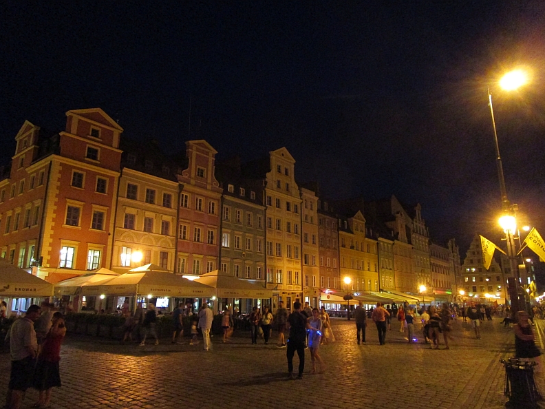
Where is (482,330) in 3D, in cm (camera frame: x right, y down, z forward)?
(1477, 891, 3040)

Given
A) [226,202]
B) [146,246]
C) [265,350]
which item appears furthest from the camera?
[226,202]

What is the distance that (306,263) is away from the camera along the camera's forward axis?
164 feet

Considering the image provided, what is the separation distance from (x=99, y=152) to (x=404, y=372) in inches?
1074

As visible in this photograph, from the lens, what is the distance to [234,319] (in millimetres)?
24699

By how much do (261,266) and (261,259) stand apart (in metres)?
0.70

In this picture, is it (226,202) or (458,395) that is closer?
(458,395)

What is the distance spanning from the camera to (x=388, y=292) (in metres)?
60.8

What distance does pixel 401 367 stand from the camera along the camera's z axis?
1262 centimetres

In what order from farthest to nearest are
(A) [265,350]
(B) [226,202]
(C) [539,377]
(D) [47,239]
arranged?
(B) [226,202], (D) [47,239], (A) [265,350], (C) [539,377]

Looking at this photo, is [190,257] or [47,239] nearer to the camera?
[47,239]

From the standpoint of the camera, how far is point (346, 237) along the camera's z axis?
58.0 meters

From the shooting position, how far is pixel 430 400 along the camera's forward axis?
27.7 feet

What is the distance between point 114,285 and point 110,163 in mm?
15674

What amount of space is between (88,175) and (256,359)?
2238 cm

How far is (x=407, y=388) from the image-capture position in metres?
9.51

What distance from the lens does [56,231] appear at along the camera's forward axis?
28.6 meters

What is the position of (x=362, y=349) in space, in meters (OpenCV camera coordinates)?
(3.63, 5.82, 17.30)

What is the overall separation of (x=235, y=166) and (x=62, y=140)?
69.5 ft

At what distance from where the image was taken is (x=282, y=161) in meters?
48.8

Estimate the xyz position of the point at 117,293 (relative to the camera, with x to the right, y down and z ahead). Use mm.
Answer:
(-6780, 3896, 18817)

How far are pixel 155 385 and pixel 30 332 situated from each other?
319 cm
